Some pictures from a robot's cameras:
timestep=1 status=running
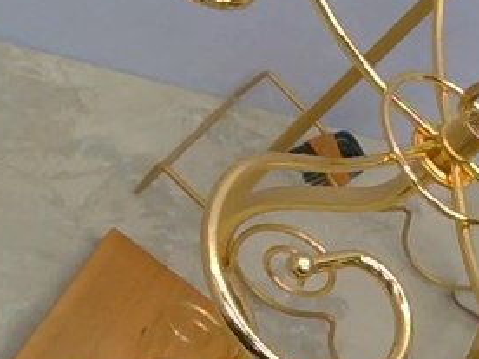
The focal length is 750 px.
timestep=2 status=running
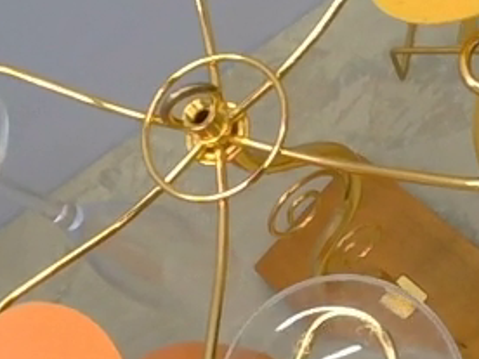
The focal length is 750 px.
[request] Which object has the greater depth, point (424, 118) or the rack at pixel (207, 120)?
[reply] Point (424, 118).
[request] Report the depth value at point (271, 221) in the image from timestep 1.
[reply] 61.4 cm.
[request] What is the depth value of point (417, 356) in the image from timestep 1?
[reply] 62.7 cm.
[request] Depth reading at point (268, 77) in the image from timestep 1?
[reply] 63.4 cm.
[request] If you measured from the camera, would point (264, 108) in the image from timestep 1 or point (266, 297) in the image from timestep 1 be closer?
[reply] Point (266, 297) in the image from timestep 1.
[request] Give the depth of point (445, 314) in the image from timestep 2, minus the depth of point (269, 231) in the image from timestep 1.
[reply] -10.1 cm.
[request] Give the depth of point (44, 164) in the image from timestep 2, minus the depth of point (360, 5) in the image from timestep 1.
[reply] 9.5 cm.
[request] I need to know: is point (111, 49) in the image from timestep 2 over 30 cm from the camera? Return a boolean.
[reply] True
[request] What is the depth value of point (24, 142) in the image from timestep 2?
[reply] 66.6 cm.
